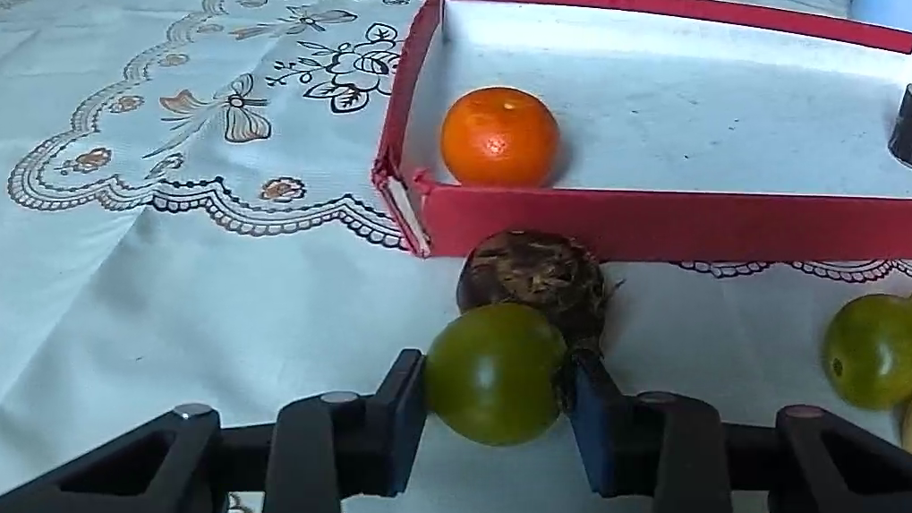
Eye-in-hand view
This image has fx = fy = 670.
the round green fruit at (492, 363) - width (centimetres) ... 2.8
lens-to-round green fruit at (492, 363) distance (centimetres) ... 13.8
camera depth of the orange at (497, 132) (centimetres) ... 23.1
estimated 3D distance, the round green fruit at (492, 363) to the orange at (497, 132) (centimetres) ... 10.9
